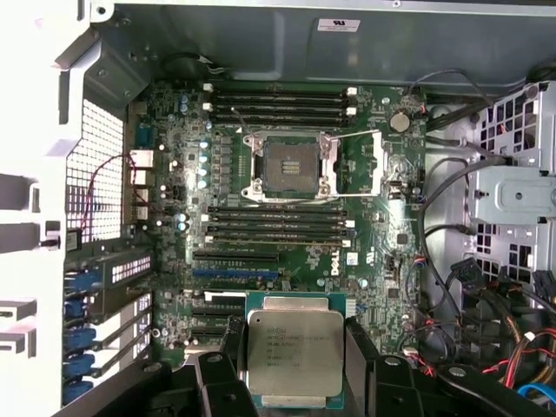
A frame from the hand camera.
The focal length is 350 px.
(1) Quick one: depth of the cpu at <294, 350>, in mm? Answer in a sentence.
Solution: The depth is 151 mm.
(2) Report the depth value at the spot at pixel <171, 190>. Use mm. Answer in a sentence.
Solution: It's about 369 mm away.
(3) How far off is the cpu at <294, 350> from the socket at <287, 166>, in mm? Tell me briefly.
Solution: Estimated: 242 mm.
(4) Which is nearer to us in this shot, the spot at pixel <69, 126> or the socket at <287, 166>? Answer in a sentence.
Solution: The spot at pixel <69, 126> sits closer.
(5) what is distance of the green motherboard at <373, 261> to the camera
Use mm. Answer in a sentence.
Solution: I'd say 369 mm.
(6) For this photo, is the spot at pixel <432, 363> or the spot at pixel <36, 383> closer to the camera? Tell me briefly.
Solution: The spot at pixel <36, 383>, by the look of it.
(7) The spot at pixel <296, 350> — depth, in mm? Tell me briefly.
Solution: Roughly 150 mm from the viewpoint.
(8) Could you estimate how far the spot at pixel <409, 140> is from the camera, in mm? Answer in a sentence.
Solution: The spot at pixel <409, 140> sits about 368 mm away.
